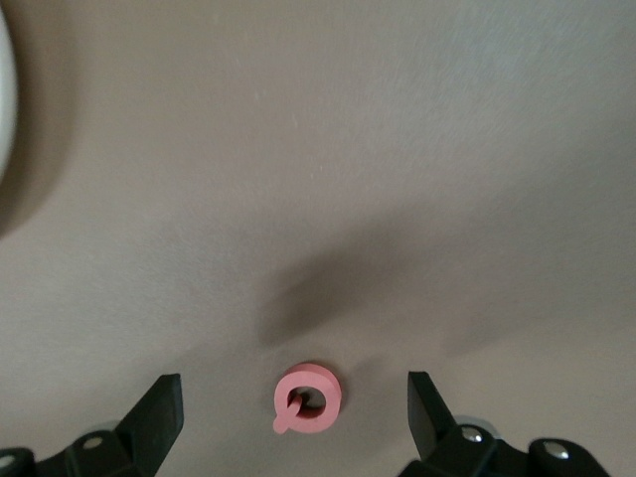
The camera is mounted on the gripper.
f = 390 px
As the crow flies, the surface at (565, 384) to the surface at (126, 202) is 0.224m.
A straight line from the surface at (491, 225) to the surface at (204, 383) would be 0.159m long.
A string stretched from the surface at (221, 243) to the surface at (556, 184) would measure 0.152m.
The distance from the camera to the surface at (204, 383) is 0.195m.
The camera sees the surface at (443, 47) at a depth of 0.161m.
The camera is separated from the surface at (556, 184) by 0.164m.
